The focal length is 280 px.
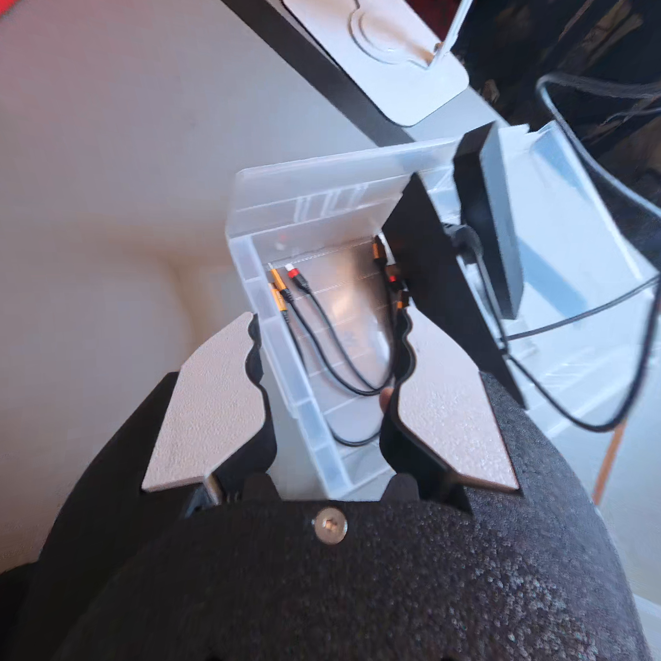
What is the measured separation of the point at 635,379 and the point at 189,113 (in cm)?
41.8

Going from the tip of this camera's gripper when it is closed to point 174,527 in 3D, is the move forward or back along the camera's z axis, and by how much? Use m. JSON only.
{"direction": "back", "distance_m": 0.094}

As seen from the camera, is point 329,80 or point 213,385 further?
point 329,80

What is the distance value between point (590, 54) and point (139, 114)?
208.3cm

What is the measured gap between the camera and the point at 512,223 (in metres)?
0.23

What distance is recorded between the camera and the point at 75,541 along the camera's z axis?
0.166ft

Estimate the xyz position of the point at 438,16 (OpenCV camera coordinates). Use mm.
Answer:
(459, -1338, 1183)

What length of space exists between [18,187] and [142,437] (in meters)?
0.29

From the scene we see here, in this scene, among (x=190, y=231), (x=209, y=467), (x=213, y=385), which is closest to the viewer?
(x=209, y=467)

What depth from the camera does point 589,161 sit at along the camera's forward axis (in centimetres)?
27.9

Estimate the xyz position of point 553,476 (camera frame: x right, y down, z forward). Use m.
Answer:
(0.049, 0.032, 0.061)

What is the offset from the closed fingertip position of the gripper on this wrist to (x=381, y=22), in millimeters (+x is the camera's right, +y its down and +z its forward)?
(65, -381, 206)

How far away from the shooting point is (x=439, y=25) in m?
1.21

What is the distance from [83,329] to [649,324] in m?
0.43

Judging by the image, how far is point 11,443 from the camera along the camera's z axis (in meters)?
0.18

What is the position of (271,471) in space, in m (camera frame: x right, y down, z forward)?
(-0.047, 0.112, 0.221)

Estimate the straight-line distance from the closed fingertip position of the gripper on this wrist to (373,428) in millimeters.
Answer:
146

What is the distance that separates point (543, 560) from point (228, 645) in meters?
0.05

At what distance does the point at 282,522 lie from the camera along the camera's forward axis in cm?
5.0

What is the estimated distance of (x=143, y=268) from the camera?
23.0 centimetres

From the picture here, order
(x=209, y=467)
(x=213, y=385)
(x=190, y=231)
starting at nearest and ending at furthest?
(x=209, y=467) < (x=213, y=385) < (x=190, y=231)

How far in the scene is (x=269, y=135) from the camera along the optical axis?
0.29 metres

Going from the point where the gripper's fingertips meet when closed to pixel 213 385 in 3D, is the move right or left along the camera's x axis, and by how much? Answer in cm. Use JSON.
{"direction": "left", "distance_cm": 3.5}

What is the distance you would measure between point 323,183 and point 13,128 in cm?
26.5

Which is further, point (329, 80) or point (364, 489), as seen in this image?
point (329, 80)

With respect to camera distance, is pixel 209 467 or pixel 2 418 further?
pixel 2 418

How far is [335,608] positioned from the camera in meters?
0.04
